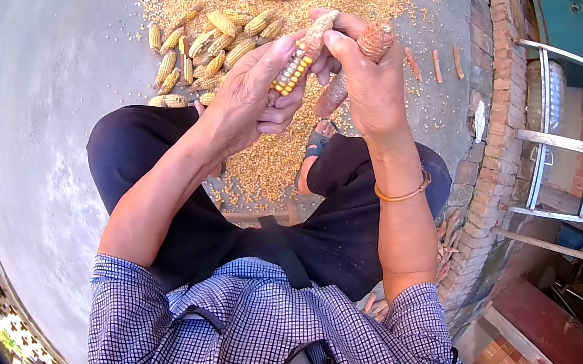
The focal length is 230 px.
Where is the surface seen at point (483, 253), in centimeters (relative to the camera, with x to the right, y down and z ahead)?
(101.9, 41.6, 89.7)

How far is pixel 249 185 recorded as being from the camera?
2.465ft

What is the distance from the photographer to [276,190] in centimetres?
76.9

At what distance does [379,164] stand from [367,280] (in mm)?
228

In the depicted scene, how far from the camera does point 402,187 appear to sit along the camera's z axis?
226 millimetres

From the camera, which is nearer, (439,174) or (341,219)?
(439,174)

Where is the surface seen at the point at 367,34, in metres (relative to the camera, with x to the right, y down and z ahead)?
(0.056, -0.110, 0.143)

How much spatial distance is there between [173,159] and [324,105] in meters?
0.169

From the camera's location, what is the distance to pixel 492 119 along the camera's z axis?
2.496ft

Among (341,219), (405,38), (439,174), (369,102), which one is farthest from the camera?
(405,38)

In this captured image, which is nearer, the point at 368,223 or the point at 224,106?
the point at 224,106

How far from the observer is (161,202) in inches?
8.72

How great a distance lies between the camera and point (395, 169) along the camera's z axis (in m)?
0.216

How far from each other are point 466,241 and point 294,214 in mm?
917

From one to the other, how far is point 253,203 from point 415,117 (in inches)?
25.94

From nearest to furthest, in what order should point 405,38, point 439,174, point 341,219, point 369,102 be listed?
1. point 369,102
2. point 439,174
3. point 341,219
4. point 405,38

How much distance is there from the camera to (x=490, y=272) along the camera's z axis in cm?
96.7

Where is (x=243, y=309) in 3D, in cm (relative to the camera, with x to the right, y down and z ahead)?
(-6.1, 15.7, 25.3)

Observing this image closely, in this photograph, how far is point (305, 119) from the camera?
69.2cm

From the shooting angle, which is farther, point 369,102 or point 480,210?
point 480,210

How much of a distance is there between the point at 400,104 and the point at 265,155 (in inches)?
22.73

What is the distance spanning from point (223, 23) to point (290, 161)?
1.541ft

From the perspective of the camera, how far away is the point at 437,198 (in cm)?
29.5
